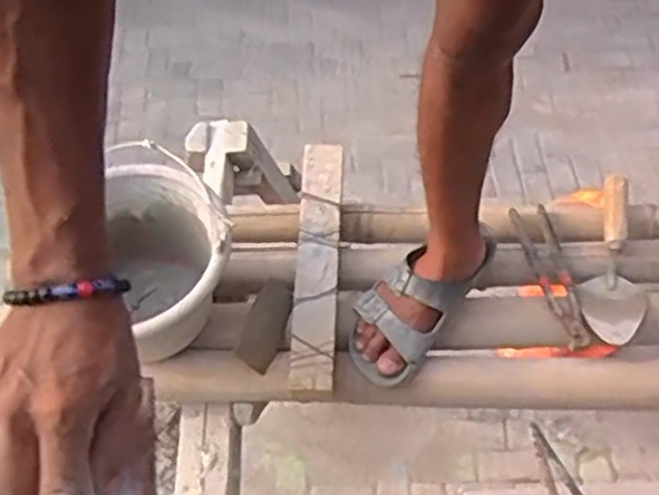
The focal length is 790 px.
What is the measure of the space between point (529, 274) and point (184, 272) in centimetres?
46.0

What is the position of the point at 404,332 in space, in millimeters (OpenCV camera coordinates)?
(93, 106, 992)

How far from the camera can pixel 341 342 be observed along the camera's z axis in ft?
3.34

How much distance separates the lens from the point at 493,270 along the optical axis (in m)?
1.07

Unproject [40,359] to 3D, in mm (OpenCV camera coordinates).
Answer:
(-147, 57, 407)

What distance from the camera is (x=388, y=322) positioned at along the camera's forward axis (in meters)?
0.99

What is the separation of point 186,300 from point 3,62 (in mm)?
531

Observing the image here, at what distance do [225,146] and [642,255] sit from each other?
2.100ft

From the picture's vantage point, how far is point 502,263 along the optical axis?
3.522 feet

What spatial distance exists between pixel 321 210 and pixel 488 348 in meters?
0.29

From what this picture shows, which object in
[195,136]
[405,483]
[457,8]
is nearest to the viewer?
[457,8]

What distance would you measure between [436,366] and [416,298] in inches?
3.73

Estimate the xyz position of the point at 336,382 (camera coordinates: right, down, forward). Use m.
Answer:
(0.008, 0.170, 1.003)

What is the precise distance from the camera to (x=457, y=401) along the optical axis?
1.02 meters

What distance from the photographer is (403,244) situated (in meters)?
1.11

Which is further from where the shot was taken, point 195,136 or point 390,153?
point 390,153

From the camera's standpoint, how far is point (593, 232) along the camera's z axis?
1080mm

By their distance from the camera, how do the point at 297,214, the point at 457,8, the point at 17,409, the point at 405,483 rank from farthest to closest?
the point at 405,483, the point at 297,214, the point at 457,8, the point at 17,409

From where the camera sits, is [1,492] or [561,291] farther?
[561,291]

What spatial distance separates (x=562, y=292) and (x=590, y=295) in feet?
0.12

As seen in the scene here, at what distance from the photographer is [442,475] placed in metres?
2.34

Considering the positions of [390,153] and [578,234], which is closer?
[578,234]

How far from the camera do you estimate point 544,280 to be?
1.05 meters
